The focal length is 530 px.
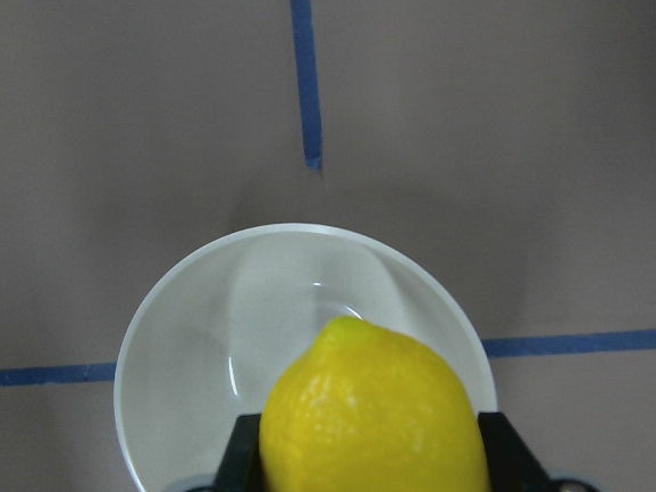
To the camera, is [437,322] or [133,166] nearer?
[437,322]

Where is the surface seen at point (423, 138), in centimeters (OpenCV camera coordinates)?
(4.7, -5.3, 25.7)

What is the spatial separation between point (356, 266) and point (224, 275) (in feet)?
0.210

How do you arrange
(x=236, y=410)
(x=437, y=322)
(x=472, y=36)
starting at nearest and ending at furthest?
(x=437, y=322), (x=472, y=36), (x=236, y=410)

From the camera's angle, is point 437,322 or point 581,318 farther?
point 581,318

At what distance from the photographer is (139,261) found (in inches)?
11.11

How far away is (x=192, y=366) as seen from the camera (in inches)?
9.93

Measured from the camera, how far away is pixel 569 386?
26.5 centimetres

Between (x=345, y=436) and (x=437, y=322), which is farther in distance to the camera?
(x=437, y=322)

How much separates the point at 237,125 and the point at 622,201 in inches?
7.50

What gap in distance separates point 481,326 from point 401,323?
0.042m

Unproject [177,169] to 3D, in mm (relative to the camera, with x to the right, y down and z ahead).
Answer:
(-78, -39, 273)

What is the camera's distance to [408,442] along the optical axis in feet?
0.440

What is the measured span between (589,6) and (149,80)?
21.4cm

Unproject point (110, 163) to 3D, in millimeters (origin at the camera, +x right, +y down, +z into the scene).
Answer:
(-114, -43, 277)

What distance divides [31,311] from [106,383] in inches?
2.26

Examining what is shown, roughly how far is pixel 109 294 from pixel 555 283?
0.232 meters

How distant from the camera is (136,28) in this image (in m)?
0.266

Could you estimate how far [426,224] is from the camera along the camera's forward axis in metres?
0.262

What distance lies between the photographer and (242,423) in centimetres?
14.8

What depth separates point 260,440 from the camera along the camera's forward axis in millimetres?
146

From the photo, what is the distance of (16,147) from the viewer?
281 millimetres

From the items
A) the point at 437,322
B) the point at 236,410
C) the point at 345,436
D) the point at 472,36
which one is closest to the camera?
the point at 345,436
